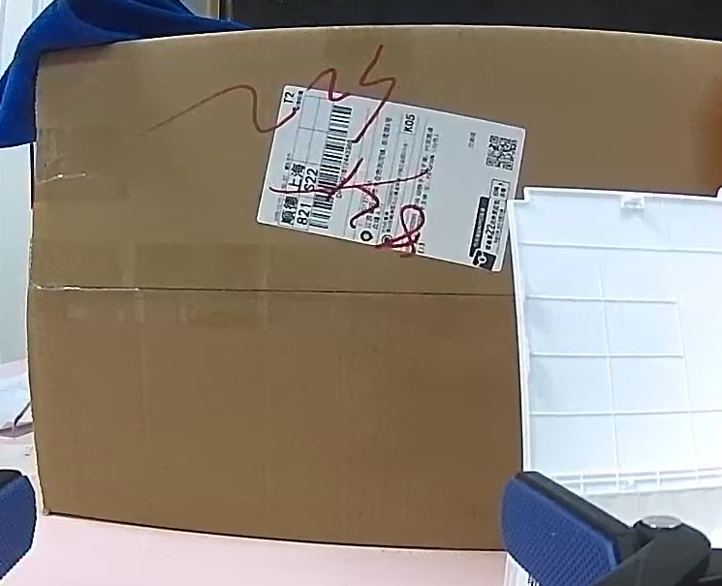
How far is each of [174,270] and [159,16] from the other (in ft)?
0.509

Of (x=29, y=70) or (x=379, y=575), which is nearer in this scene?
(x=379, y=575)

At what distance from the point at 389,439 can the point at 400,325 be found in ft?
0.200

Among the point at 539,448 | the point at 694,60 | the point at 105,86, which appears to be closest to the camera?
the point at 539,448

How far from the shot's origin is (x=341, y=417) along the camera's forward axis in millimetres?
380

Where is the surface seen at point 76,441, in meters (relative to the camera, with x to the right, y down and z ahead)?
(-0.165, 0.087, 0.395)

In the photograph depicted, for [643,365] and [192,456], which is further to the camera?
[192,456]

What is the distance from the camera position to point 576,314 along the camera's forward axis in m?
0.233

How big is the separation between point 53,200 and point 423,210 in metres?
0.207

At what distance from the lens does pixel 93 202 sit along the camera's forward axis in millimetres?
384

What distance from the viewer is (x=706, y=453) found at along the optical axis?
21.8 centimetres

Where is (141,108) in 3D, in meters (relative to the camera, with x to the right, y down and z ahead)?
(-0.119, -0.103, 0.381)

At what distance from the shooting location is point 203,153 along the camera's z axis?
0.378m

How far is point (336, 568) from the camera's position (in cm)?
36.2

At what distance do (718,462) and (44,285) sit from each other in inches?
13.80

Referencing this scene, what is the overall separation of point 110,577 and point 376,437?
0.514 feet

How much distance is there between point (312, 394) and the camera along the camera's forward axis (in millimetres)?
380

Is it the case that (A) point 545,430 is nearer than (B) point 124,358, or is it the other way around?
(A) point 545,430

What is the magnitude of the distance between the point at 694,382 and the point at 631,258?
0.157 ft

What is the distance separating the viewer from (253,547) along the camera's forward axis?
1.256 ft

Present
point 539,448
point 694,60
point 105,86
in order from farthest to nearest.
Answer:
point 105,86 → point 694,60 → point 539,448

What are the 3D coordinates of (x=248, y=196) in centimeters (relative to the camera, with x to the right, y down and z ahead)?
(-5.8, -5.1, 37.6)

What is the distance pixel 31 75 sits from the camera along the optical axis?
0.388 metres
